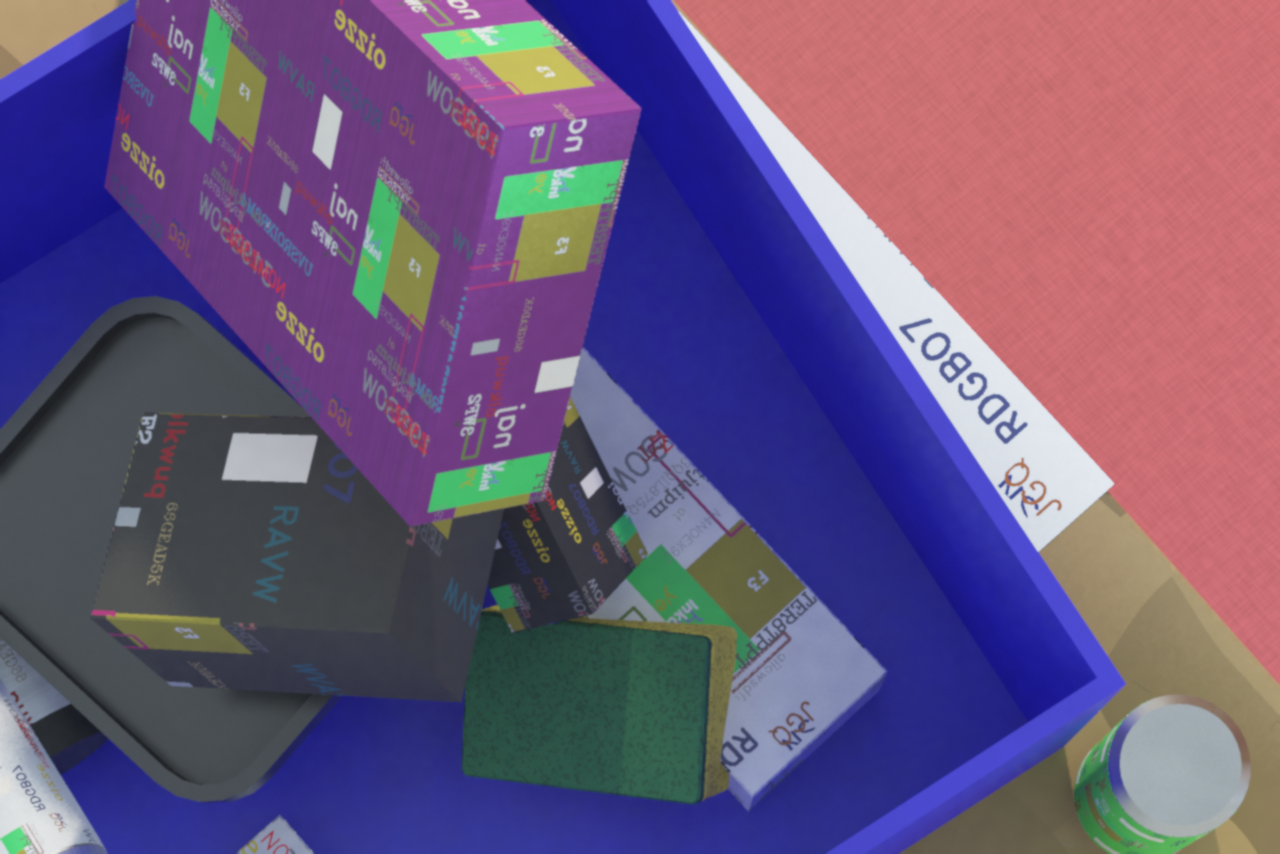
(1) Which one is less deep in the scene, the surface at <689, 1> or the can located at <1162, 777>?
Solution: can located at <1162, 777>
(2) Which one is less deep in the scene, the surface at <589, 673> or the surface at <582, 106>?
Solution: surface at <582, 106>
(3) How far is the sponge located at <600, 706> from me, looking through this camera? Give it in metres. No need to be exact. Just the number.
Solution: 1.6
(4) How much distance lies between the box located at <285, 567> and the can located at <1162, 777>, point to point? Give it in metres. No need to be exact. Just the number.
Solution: 0.3
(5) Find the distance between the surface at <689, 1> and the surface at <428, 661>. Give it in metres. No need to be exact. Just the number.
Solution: 1.1
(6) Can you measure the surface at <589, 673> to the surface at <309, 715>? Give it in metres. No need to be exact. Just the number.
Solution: 0.1
